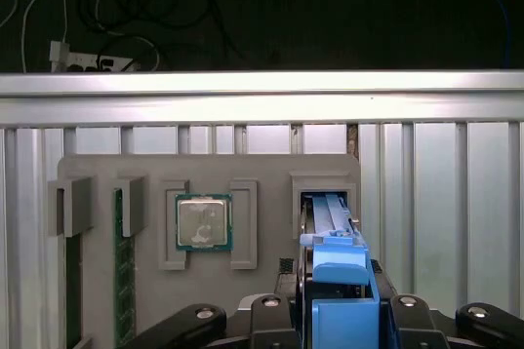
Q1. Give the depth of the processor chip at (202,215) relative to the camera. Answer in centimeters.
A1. 25.2 centimeters

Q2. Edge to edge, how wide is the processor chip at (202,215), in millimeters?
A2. 34 millimeters

